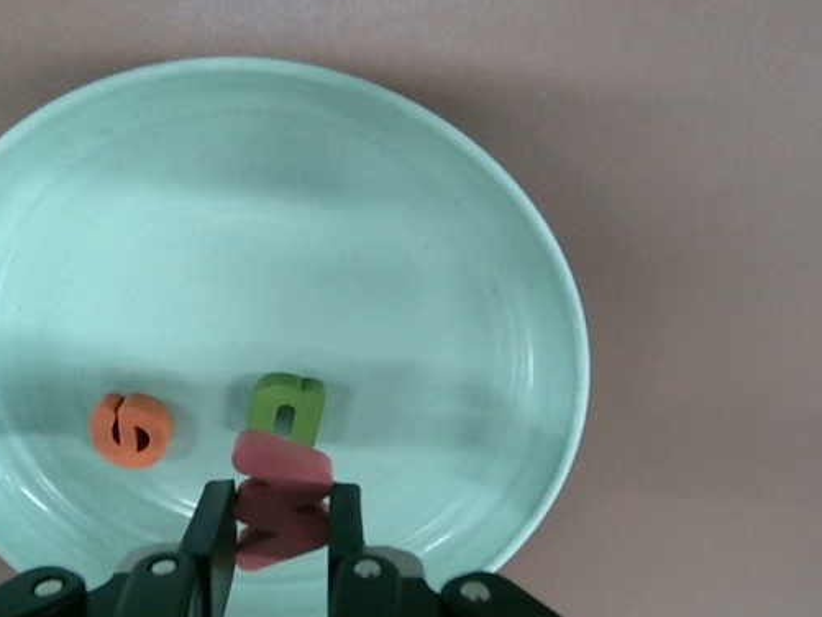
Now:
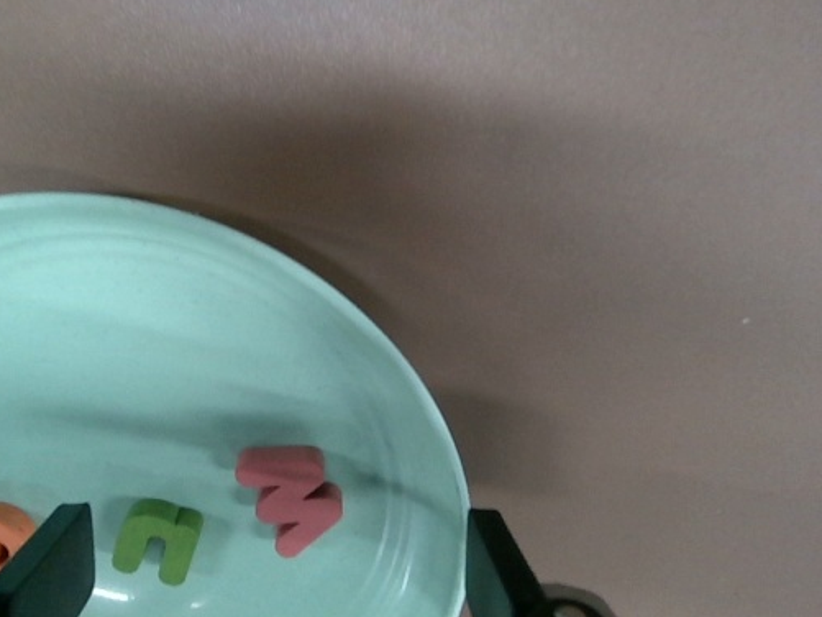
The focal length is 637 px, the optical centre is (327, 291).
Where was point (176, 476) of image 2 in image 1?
[297, 349]
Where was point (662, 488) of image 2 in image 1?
[756, 311]
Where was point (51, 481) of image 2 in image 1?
[179, 367]
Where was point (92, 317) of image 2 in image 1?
[209, 199]
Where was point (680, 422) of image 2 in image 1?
[772, 243]
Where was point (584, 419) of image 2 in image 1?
[680, 250]
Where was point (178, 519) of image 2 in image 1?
[304, 387]
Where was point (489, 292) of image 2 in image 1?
[583, 133]
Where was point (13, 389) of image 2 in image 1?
[139, 280]
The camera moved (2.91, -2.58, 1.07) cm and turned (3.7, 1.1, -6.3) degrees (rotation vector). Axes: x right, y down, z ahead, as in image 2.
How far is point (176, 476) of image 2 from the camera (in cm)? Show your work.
Same point in image 1: (297, 349)
Lens distortion: small
With the camera's turn undone = (297, 349) rotated by (-3.7, -1.1, 6.3) degrees = (276, 386)
Shift in x = 276 - 176 = 100 px
Pixels from centre = 276 - 327 = -51 px
Depth = (focal length * move right - pixels from centre * move ahead) / shift = (637 * 2.91 - (-51) * 1.07) / 100 = (1853.67 - (-54.57)) / 100 = 1908.24 / 100 = 19.1 cm
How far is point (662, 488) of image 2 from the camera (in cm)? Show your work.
Same point in image 1: (756, 311)
Lens distortion: small
With the camera's turn undone = (756, 311) rotated by (-3.7, -1.1, 6.3) degrees = (734, 398)
Shift in y = 398 - 488 = -90 px
Pixels from centre = 398 - 291 = 107 px
Depth = (focal length * move down - pixels from centre * move ahead) / shift = (637 * (-2.58) - 107 * 1.07) / (-90) = (-1643.46 - 114.49) / (-90) = -1757.95 / (-90) = 19.5 cm
